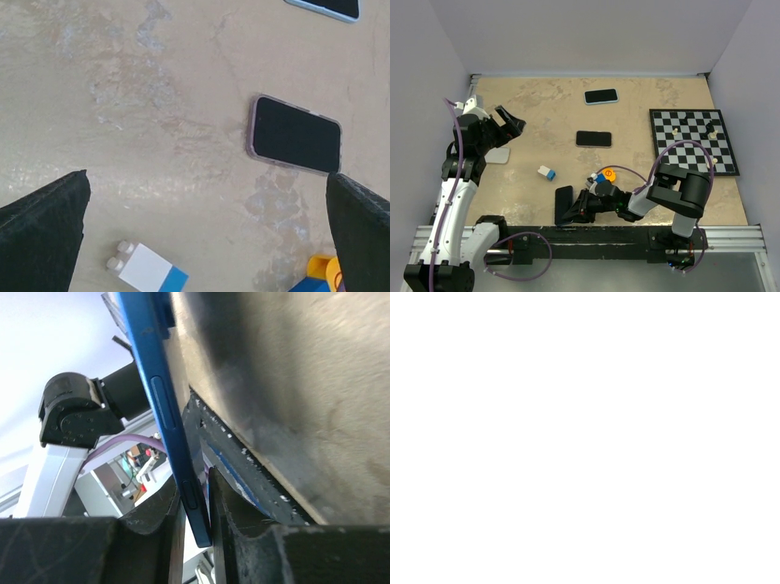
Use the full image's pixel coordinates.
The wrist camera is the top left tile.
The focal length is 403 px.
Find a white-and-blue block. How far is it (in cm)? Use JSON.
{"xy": [150, 272], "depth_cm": 33.8}
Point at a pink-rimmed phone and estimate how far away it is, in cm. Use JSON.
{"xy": [294, 135], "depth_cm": 49.2}
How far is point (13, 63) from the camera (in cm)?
33.6
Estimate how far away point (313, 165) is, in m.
0.501
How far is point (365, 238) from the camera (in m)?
0.106
